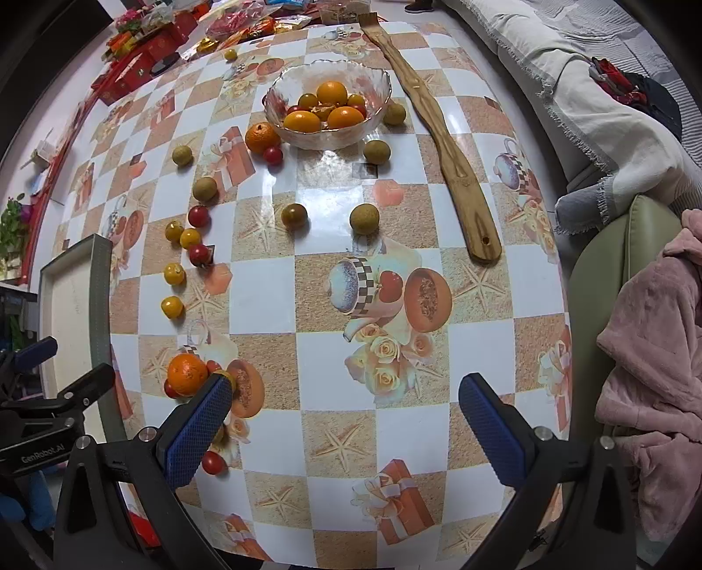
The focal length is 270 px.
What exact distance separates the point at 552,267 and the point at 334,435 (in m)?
0.251

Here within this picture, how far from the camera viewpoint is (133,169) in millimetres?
270

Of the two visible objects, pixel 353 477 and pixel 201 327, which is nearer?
pixel 353 477

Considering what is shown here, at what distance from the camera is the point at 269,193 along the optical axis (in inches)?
9.44

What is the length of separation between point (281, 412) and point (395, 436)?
9.8cm

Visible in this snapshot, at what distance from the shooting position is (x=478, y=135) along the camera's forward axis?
0.735 ft

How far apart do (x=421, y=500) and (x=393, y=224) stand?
25.2 centimetres

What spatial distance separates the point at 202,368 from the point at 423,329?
189 millimetres

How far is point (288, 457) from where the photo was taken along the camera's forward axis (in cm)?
20.4

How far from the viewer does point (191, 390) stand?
19.3cm

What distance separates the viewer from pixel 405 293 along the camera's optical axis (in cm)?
21.7

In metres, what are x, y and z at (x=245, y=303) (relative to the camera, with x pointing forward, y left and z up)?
(0.226, 0.087, -0.004)

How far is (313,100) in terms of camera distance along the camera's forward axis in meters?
0.233

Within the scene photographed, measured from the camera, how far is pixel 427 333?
0.210 metres

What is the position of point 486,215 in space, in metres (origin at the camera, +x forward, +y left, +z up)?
(0.209, -0.127, 0.074)

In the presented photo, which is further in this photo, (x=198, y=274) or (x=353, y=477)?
(x=198, y=274)

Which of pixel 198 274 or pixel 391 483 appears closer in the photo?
pixel 391 483
